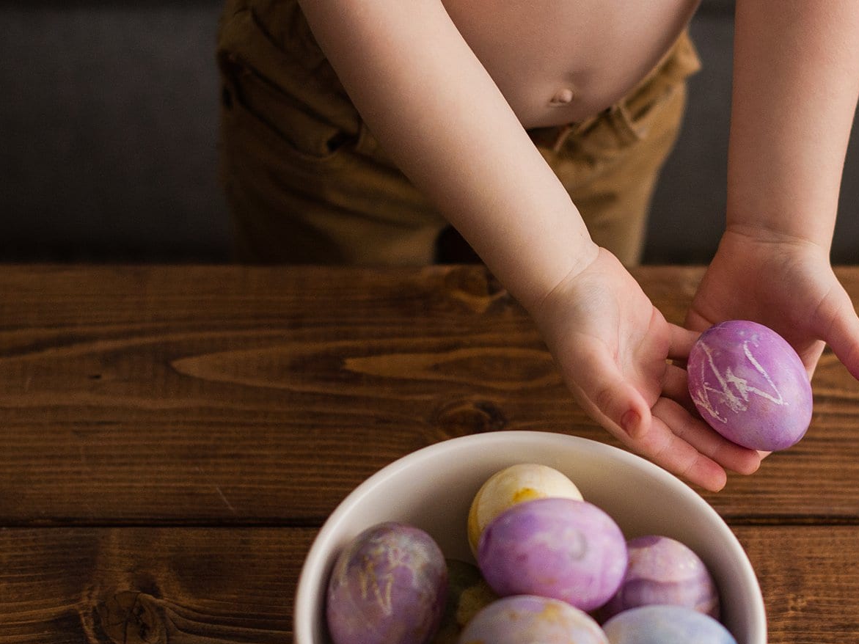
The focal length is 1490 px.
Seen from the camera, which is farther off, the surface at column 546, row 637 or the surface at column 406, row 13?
surface at column 406, row 13
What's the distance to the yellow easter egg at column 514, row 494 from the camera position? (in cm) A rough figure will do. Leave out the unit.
60
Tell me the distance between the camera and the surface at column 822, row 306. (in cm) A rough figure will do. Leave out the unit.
72
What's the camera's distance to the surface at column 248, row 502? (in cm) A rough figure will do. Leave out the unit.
72
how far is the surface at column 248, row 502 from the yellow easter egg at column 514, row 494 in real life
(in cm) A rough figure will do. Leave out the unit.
18
